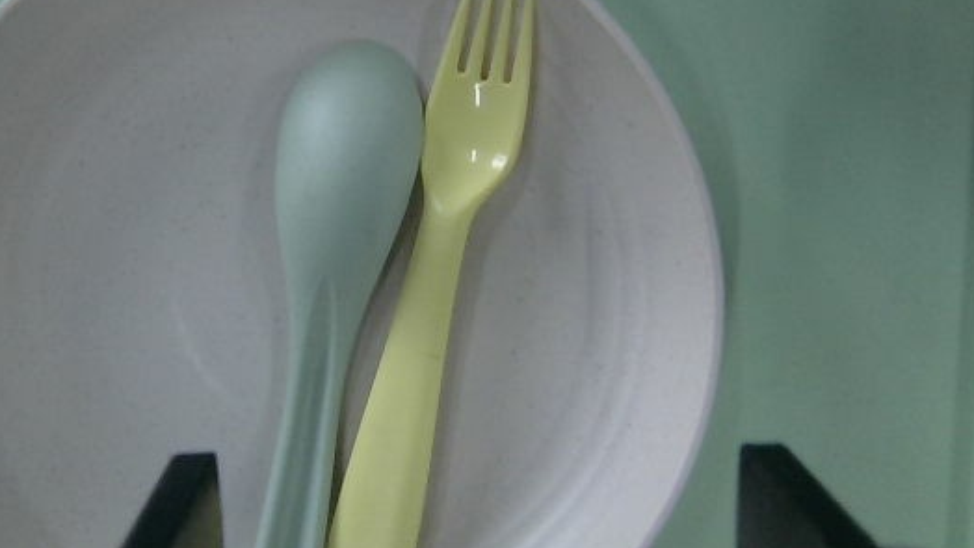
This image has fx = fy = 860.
Q: Scanning the photo from top to bottom, do you reach the pale grey-green spoon @ <342, 195> after the yellow fork @ <434, 322>? Answer in JSON.
A: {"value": "no"}
Q: If one arm comes in from the left edge of the photo and another from the right, which arm is nearer to the off-white plate @ <52, 266>, left or right? Answer in JSON.
A: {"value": "left"}
